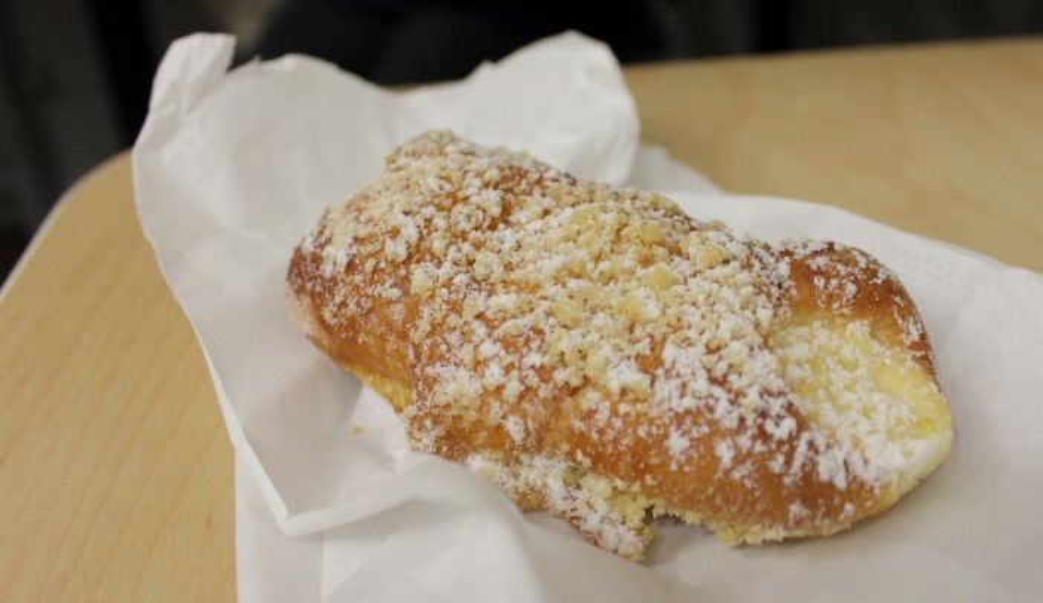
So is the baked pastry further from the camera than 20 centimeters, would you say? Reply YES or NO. YES
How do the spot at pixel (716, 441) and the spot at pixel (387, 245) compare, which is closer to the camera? spot at pixel (716, 441)
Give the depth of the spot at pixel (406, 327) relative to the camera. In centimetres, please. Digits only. 34.4
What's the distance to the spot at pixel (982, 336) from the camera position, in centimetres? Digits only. 35.1
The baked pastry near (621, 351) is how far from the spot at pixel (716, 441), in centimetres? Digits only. 2.7
